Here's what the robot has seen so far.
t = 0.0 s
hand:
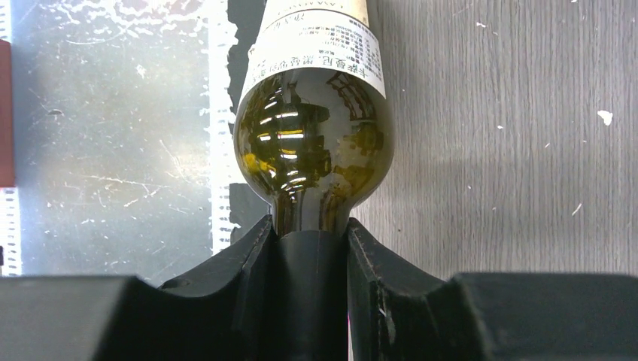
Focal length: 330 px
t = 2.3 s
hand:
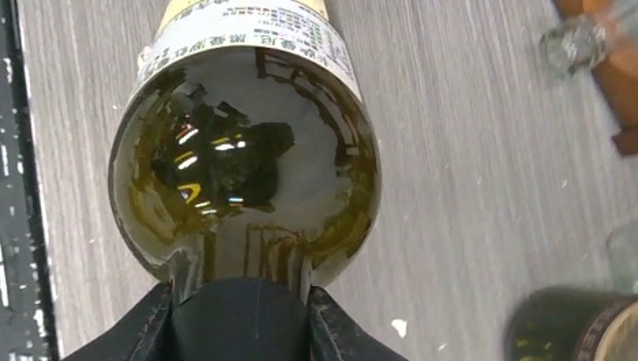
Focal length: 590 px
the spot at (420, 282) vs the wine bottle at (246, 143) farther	The spot at (420, 282)
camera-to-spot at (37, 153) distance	31.5 cm
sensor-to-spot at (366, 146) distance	15.4 cm
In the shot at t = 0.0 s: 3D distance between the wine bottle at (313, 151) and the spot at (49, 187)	46.2 cm
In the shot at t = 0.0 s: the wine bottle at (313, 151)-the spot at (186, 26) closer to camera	The wine bottle at (313, 151)
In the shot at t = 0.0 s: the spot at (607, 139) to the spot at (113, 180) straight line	46.7 cm
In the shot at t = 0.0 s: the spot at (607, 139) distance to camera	21.8 cm
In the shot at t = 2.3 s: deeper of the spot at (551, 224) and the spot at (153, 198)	The spot at (551, 224)
